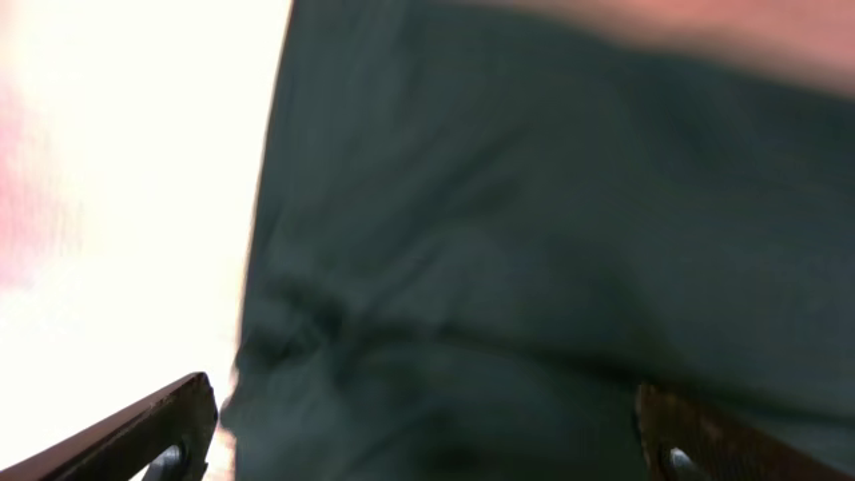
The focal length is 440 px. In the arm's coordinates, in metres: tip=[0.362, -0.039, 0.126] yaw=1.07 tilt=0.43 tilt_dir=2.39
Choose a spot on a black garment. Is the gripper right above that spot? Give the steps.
Black garment: at (556, 211)
Where the gripper would land: (398, 294)
Offset right in the picture ≈ 0.087 m
Offset up in the picture ≈ 0.044 m
Picture right, in the arm's axes = (cos(yaw), sin(yaw)) = (cos(1.07), sin(1.07)) = (0.480, 0.877)
Picture up, in the arm's axes = (-sin(yaw), cos(yaw)) = (-0.877, 0.480)
Move = offset right × picture right + offset up × picture up = 0.087 × (0.480, 0.877) + 0.044 × (-0.877, 0.480) = (0.003, 0.097) m
Goal = tip + move = (0.362, -0.039) + (0.003, 0.097) = (0.365, 0.058) m
Distance to move = √(0.003² + 0.097²) = 0.097 m
Lined up (within 0.02 m)? 0.097 ≥ 0.02, so no
